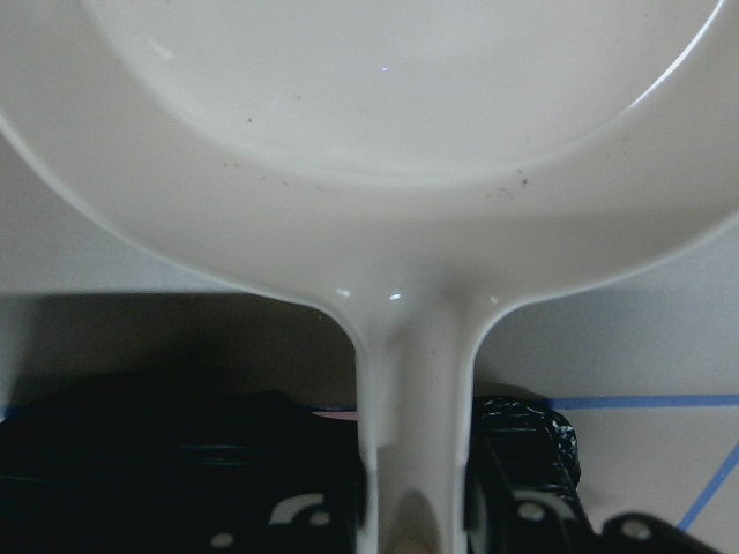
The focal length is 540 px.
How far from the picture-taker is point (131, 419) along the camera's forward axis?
268mm

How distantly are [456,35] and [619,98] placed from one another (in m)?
0.054

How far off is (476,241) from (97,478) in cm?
20.7

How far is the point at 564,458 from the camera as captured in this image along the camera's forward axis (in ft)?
0.932

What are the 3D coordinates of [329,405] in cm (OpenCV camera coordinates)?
(-2.3, 7.0, 29.4)

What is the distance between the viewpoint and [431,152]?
0.172 m

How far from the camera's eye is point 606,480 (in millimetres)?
345

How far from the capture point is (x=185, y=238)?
0.139 m

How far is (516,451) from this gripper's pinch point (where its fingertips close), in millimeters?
131

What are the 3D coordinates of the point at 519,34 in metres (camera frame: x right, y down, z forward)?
(0.043, -0.072, 0.157)

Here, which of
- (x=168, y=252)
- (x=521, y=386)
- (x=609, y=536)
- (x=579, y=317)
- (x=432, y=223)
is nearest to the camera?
(x=609, y=536)

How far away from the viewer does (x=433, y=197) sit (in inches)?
6.63

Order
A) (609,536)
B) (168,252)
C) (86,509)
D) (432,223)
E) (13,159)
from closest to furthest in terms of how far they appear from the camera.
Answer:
(609,536) < (168,252) < (432,223) < (13,159) < (86,509)

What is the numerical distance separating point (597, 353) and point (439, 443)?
6.82 inches

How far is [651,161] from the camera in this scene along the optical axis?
0.149 metres

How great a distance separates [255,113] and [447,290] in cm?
8.2

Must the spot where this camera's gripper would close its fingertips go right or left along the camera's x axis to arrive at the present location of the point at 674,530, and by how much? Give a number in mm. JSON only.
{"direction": "right", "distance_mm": 48}

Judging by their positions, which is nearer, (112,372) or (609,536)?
(609,536)

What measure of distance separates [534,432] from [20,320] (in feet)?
0.851

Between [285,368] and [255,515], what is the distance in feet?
0.233

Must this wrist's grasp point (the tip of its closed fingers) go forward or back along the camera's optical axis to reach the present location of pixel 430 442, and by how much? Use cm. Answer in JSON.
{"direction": "back", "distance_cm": 2.5}

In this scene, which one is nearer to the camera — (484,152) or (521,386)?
(484,152)

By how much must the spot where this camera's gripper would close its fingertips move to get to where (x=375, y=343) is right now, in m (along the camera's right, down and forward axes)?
(-0.011, -0.041, -0.023)

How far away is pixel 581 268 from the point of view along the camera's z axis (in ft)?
0.438

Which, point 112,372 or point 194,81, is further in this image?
point 112,372

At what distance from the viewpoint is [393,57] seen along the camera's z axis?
16.0cm

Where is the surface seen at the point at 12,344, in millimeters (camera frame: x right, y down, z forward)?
(-174, 32, 259)
